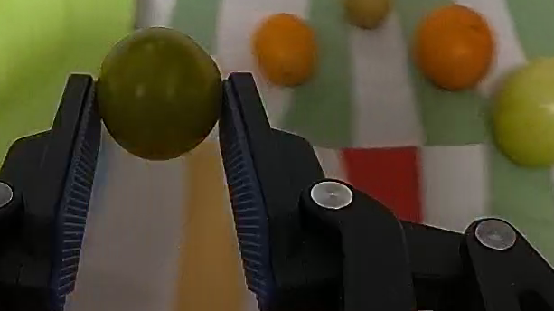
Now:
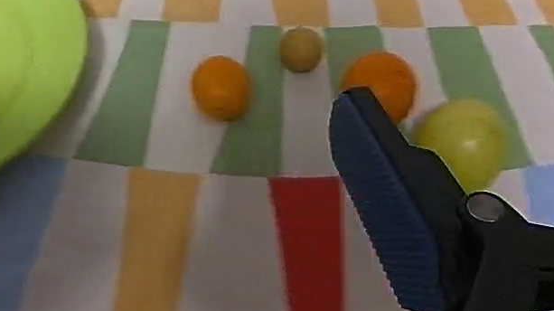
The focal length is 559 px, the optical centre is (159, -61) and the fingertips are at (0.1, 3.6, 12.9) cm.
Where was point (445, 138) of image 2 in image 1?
[529, 101]
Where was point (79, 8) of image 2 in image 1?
out of view
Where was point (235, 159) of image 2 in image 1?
[304, 128]
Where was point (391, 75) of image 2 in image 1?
[466, 30]
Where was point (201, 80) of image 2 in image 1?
[264, 41]
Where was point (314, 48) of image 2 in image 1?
[382, 1]
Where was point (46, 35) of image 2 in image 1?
out of view
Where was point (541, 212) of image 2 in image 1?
out of view
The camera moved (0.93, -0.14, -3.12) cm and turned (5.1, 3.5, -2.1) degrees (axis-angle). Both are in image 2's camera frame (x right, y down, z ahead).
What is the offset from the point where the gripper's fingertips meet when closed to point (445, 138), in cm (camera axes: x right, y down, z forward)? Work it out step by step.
In image 1: (529, 101)
Lens distortion: too large to triangulate
Estimated depth ~ 22.2 cm
Right of the camera ~ 13.2 cm
Down from the camera ~ 9.2 cm
From the fingertips = (right, down, depth) - fingertips = (13.2, 9.2, 22.2) - (0.1, 3.6, 12.9) = (13.1, 5.6, 9.3) cm
Between the fingers? no
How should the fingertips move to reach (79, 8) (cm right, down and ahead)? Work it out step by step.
In image 1: out of view, so can't triangulate
Estimated depth ~ 34.8 cm
Right of the camera = (x - centre x) * depth / focal length = (79 - 159) * 34.8 / 559 = -5.0 cm
Down from the camera = (y - centre y) * depth / focal length = (8 - (-61)) * 34.8 / 559 = 4.3 cm
From the fingertips = (right, down, depth) - fingertips = (-5.0, 4.3, 34.8) - (0.1, 3.6, 12.9) = (-5.1, 0.7, 21.9) cm
Between the fingers? no
